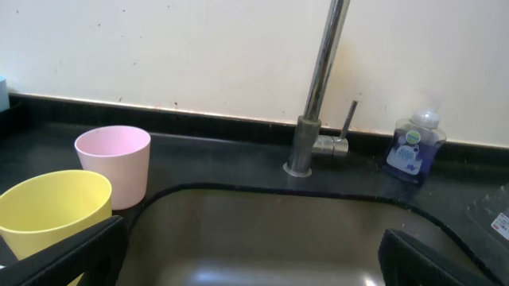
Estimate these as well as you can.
Going by the photo, to move the pink cup to where the soap bottle is, would you go right or left? right
After a forward step of 0.16 m, would the gripper's fingertips sit beyond the soap bottle? Write 1 for yes and 0 for no. 0
Does a 0.5 m forward stroke of the gripper carry the fingertips past the pink cup? Write 1 for yes and 0 for no. 1
